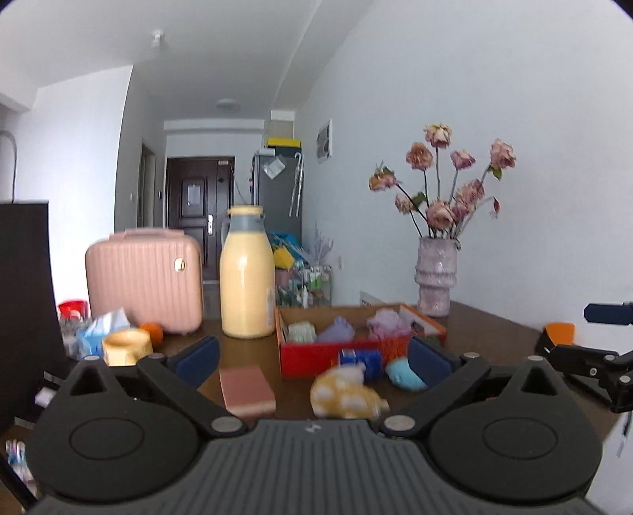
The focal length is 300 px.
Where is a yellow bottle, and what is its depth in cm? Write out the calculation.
Pixel: (247, 277)
Edge pixels: (219, 272), (274, 271)
Apparent size = √((274 - 219)² + (272 - 271)²) = 55 px
Physical size ≈ 13.6 cm
Depth = focal length · physical size / apparent size = 300 · 13.6 / 55 = 74.2 cm
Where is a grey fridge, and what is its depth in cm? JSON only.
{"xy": [277, 194], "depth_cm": 329.1}
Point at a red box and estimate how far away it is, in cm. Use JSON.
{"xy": [317, 357], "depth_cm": 50.1}
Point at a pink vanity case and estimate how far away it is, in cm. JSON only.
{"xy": [144, 277], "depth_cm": 61.1}
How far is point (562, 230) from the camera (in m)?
0.590
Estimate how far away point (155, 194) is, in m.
3.914
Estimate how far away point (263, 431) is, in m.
0.055
